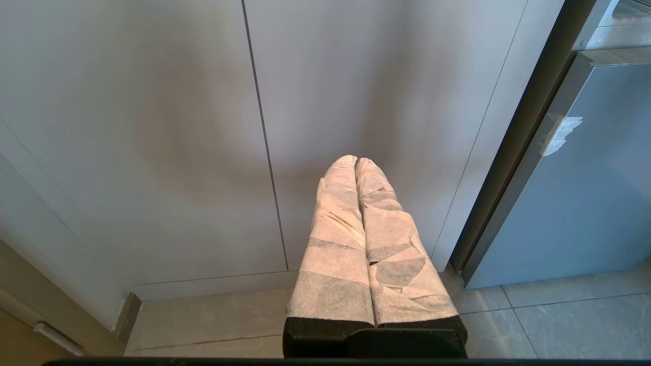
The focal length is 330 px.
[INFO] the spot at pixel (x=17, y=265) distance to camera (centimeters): 59.6
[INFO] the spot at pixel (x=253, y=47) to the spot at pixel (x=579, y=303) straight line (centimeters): 122.0
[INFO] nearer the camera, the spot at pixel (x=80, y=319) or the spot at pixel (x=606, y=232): spot at pixel (x=80, y=319)
